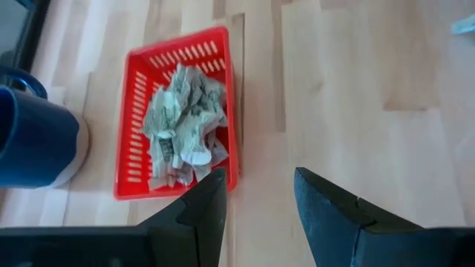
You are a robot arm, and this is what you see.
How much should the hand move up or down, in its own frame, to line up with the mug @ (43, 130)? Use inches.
down by 1.0 in

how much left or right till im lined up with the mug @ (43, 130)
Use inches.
left by 8.6 in

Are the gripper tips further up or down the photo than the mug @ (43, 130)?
down

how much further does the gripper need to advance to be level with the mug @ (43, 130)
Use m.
approximately 0.140 m

